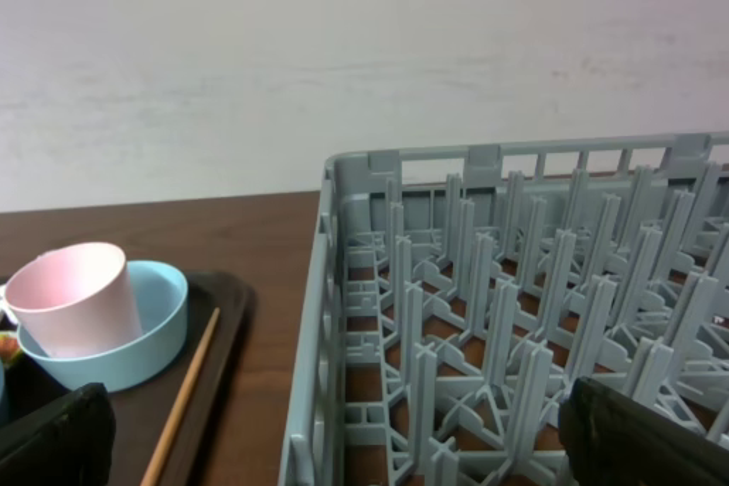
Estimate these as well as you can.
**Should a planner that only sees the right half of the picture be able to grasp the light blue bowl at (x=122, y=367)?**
no

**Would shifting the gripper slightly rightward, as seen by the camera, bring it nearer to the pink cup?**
no

